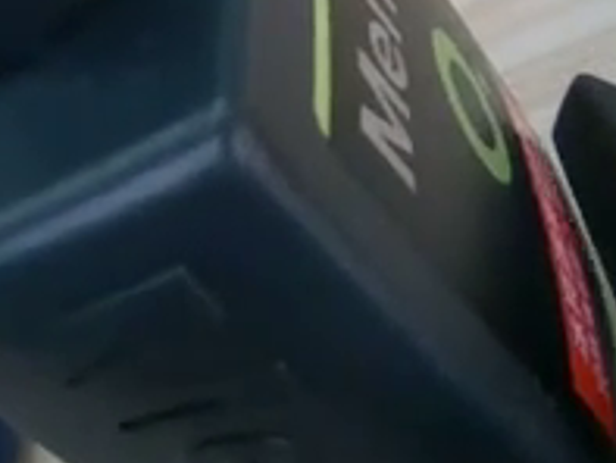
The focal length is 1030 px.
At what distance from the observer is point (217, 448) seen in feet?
0.254

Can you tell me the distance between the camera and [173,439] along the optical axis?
76 mm

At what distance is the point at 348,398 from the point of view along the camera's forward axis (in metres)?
0.074

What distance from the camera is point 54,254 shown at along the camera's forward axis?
2.39 inches

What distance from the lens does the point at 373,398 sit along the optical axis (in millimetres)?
74

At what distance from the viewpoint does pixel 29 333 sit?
0.217ft

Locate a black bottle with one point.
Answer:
(157, 223)

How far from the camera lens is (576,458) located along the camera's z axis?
87 mm
